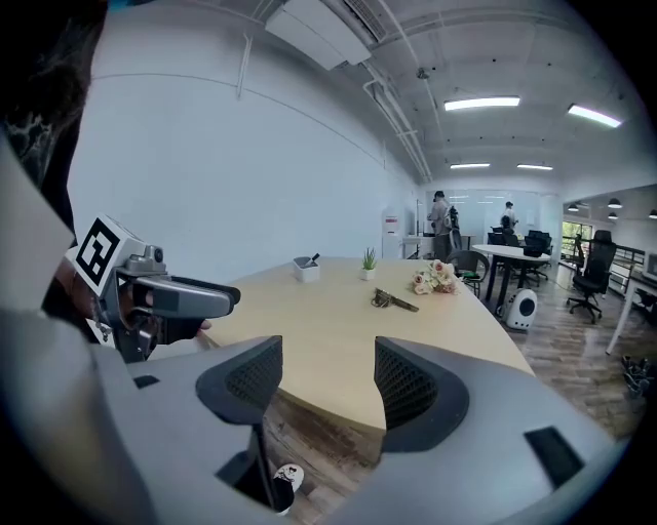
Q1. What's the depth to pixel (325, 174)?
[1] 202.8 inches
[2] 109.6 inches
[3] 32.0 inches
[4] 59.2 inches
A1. 4

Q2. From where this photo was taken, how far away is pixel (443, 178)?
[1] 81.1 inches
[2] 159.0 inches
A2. 2

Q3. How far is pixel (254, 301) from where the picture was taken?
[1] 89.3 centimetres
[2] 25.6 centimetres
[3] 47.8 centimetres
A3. 3

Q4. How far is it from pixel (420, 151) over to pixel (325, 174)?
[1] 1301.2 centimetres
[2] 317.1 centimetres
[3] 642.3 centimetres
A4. 2

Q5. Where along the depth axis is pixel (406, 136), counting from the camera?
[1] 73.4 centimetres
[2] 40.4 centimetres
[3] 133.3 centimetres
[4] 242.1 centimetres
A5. 4

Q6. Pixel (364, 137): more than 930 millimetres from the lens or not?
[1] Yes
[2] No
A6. 1

